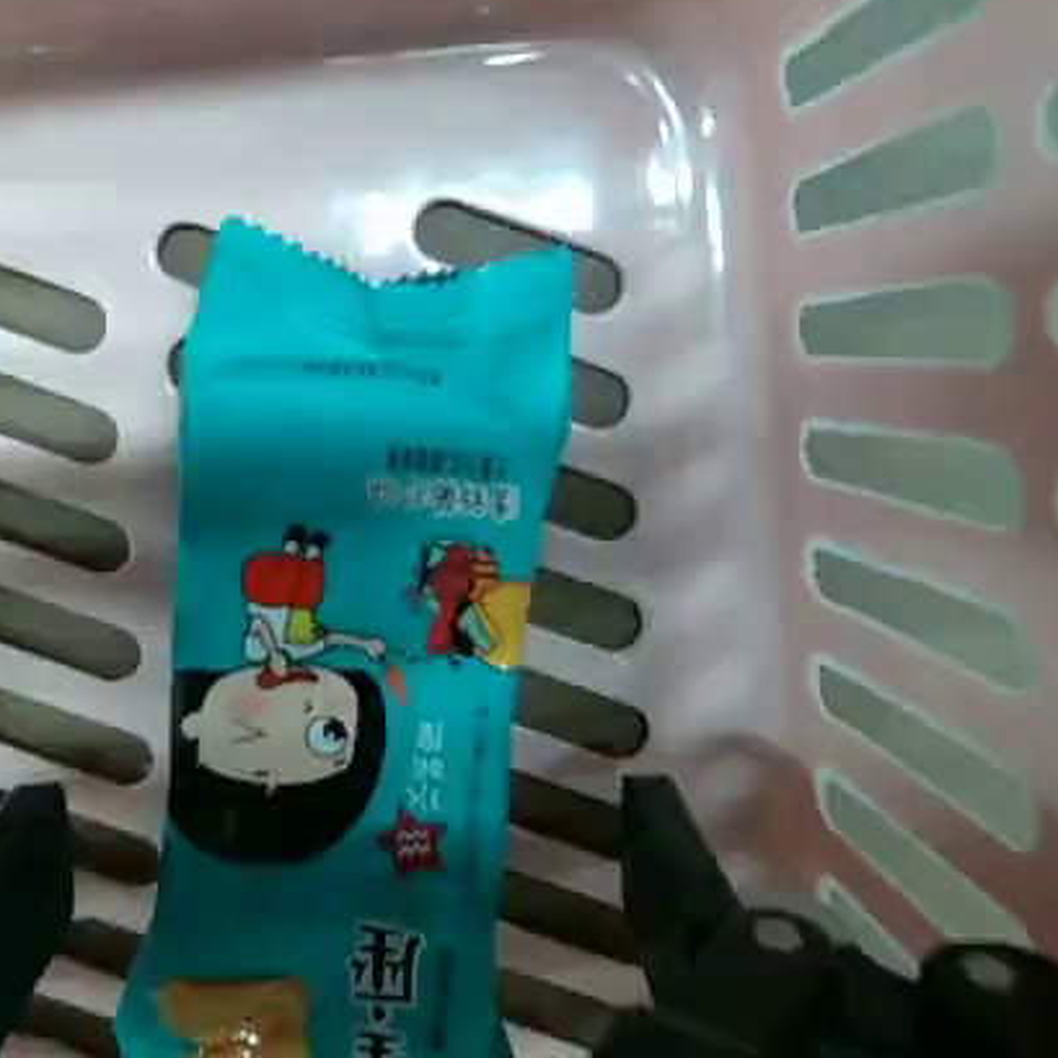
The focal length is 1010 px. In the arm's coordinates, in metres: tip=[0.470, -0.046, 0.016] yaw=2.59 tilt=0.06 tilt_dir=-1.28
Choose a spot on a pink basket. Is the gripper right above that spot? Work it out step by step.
Pink basket: at (862, 99)
Where the gripper would land: (354, 792)
Offset right in the image ≈ 0.063 m
Offset up in the image ≈ 0.095 m
Image right, in the arm's axes = (cos(yaw), sin(yaw)) = (cos(2.59), sin(2.59)) = (-0.852, 0.524)
Image up, in the arm's axes = (-sin(yaw), cos(yaw)) = (-0.524, -0.852)
Move = offset right × image right + offset up × image up = 0.063 × (-0.852, 0.524) + 0.095 × (-0.524, -0.852) = (-0.103, -0.048) m
New position = tip + move = (0.470, -0.046) + (-0.103, -0.048) = (0.367, -0.094) m
Length of the move = √((-0.103)² + (-0.048)²) = 0.114 m
Lined up (within 0.02 m)? 0.114 ≥ 0.02, so no
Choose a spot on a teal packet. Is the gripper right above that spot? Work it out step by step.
Teal packet: at (373, 425)
Where the gripper would land: (354, 792)
Offset right in the image ≈ 0.005 m
Offset up in the image ≈ 0.058 m
Image right, in the arm's axes = (cos(yaw), sin(yaw)) = (cos(2.59), sin(2.59)) = (-0.852, 0.524)
Image up, in the arm's axes = (-sin(yaw), cos(yaw)) = (-0.524, -0.852)
Move = offset right × image right + offset up × image up = 0.005 × (-0.852, 0.524) + 0.058 × (-0.524, -0.852) = (-0.035, -0.047) m
New position = tip + move = (0.470, -0.046) + (-0.035, -0.047) = (0.435, -0.093) m
Length of the move = √((-0.035)² + (-0.047)²) = 0.059 m
Lined up (within 0.02 m)? 0.059 ≥ 0.02, so no
